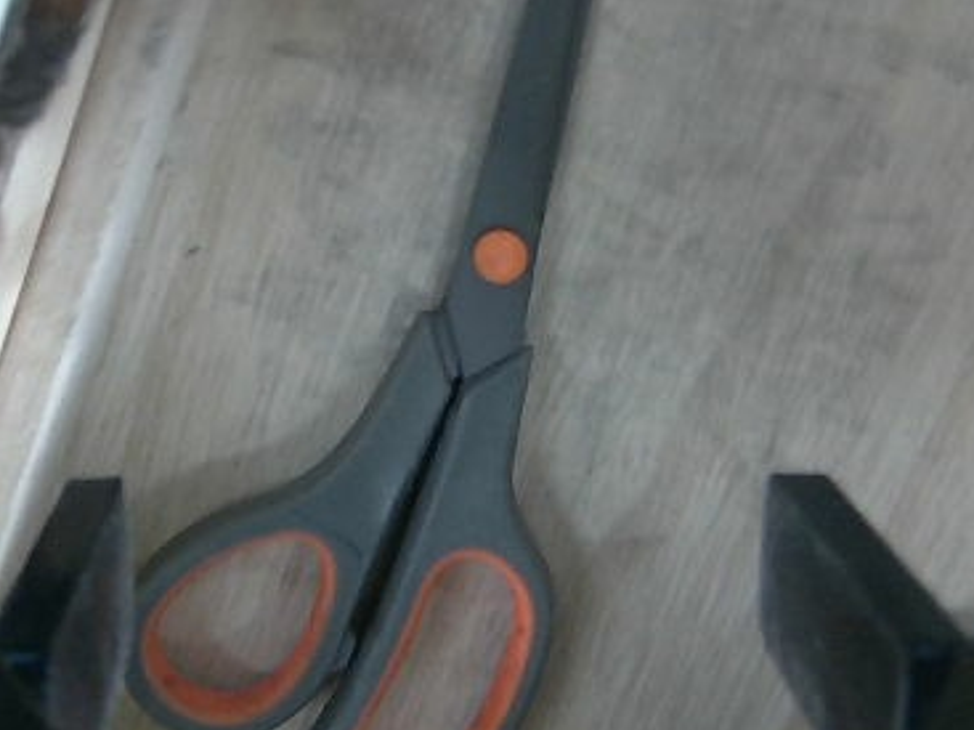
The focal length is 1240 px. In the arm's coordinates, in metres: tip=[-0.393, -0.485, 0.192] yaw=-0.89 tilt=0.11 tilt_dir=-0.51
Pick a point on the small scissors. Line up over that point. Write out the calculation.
Small scissors: pixel (410, 500)
Where the gripper would land: (386, 345)
Gap right in the image ≈ 0.003 m
Gap up in the image ≈ -0.028 m
Image right, in the arm's axes = (cos(yaw), sin(yaw)) = (cos(-0.89), sin(-0.89)) = (0.629, -0.777)
Image up, in the arm's axes = (-sin(yaw), cos(yaw)) = (0.777, 0.629)
Move = gap right * image right + gap up * image up = 0.003 * (0.629, -0.777) + (-0.028) * (0.777, 0.629) = (-0.020, -0.020) m
Target = tip + move = (-0.393, -0.485) + (-0.020, -0.020) = (-0.413, -0.505) m
Length of the move = sqrt((-0.020)^2 + (-0.020)^2) = 0.028 m
Lined up already (within 0.02 m)? 0.028 >= 0.02, so no
